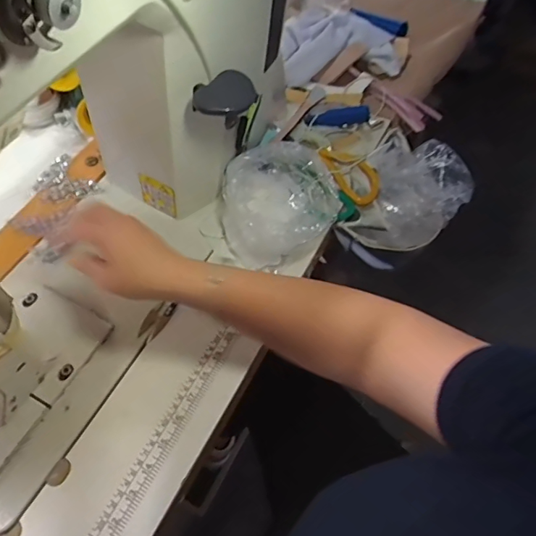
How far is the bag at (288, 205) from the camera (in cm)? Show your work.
Edges: (278, 141), (278, 266)
Physical span ~ 14.9 cm
Apparent span = 266 - 141 = 125 px
Focal length ~ 470 px
Depth = focal length * physical span / apparent span = 470 * 14.9 / 125 = 56.0 cm
